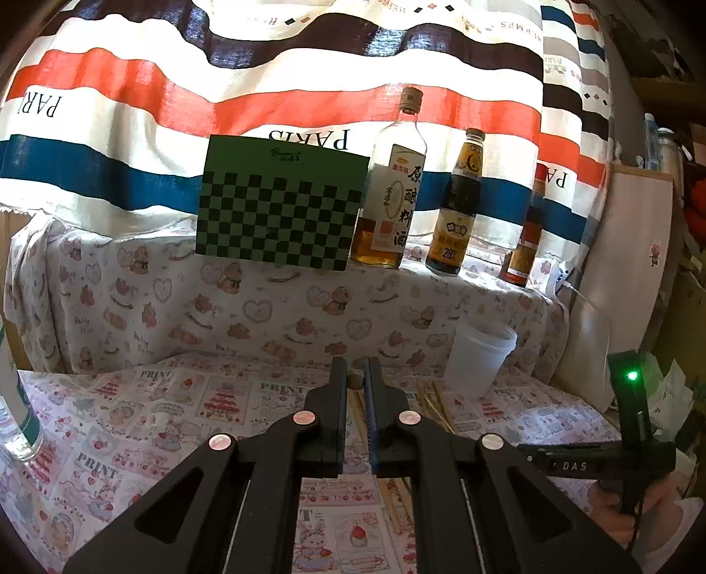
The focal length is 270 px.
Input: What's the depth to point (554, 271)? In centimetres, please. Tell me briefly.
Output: About 46.5 centimeters from the camera.
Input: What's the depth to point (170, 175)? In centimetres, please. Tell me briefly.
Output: About 26.5 centimeters from the camera.
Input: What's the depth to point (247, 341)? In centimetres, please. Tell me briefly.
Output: About 32.7 centimeters from the camera.
